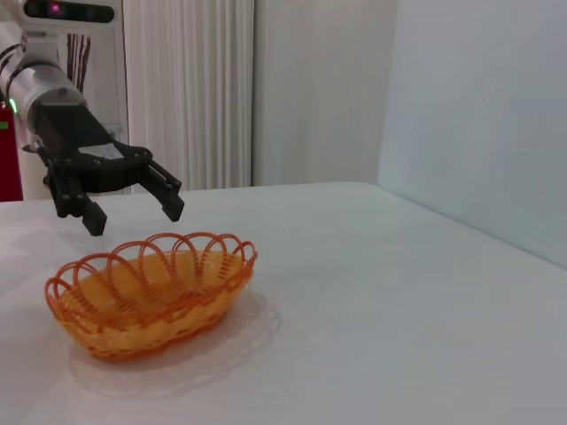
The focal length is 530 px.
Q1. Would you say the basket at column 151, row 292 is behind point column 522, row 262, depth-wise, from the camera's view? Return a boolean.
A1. False

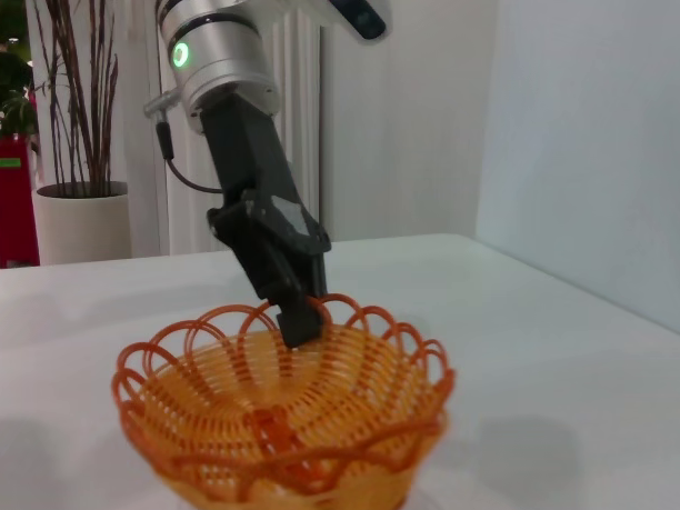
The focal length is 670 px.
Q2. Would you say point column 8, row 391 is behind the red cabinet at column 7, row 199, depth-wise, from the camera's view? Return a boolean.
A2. False

